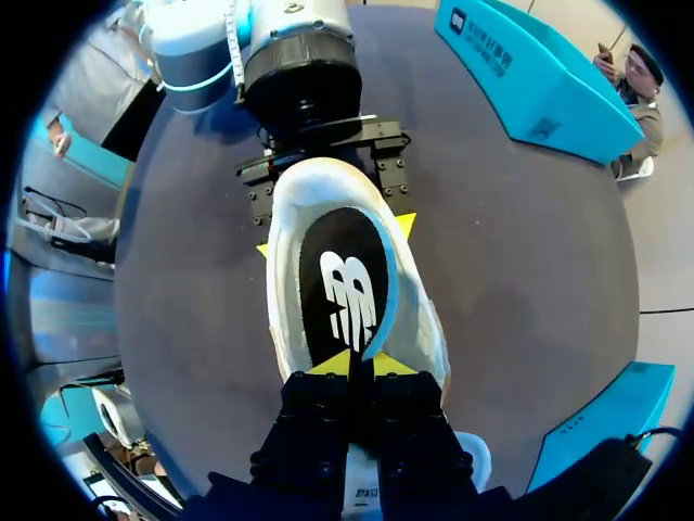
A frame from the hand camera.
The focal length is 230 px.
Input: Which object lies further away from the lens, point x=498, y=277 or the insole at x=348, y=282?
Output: point x=498, y=277
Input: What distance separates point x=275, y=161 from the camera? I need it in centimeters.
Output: 15.0
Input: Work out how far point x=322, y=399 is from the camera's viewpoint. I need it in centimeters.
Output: 7.2
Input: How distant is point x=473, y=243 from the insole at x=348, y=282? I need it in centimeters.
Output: 15.1
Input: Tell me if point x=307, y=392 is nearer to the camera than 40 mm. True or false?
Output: false
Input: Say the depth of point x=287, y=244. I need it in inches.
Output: 4.8
